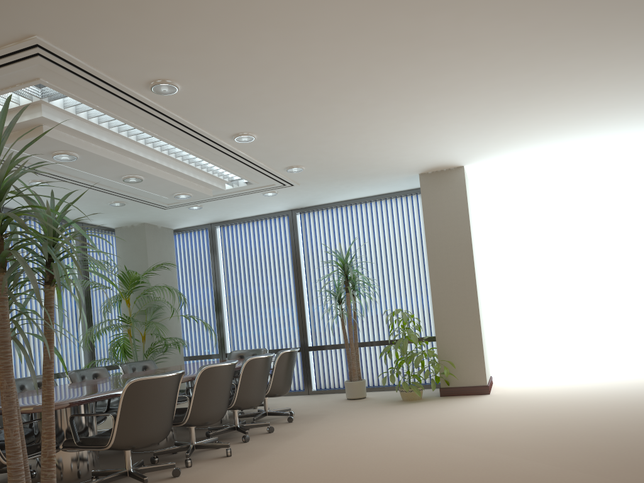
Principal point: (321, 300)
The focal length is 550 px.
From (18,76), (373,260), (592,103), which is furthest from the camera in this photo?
(373,260)

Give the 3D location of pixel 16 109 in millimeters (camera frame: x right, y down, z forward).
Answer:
(-2432, -1519, 4417)

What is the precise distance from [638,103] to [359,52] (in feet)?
11.0

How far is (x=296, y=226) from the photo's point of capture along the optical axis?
9089 millimetres

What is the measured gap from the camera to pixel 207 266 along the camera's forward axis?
978cm

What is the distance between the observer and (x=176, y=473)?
4.45 m

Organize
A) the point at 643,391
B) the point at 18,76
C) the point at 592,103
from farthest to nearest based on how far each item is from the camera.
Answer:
the point at 643,391 → the point at 592,103 → the point at 18,76

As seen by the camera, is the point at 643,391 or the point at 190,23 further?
the point at 643,391

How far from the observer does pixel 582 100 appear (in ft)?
17.7

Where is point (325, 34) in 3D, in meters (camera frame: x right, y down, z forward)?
(0.02, -1.78, 3.72)

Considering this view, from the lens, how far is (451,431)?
5193mm

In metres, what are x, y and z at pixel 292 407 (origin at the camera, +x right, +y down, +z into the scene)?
(-0.41, 1.50, 7.78)

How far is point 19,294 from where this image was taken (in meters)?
2.16

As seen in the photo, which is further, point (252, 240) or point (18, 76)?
point (252, 240)

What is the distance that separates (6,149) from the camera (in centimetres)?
522

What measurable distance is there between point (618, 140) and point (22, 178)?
7.08m

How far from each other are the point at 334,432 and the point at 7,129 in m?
4.34

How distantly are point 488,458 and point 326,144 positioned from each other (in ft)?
11.9

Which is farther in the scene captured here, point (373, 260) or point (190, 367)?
point (373, 260)

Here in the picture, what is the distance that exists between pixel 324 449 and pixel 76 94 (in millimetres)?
3549

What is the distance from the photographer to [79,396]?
410cm

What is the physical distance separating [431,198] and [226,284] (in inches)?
155

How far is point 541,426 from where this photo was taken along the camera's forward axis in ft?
16.6
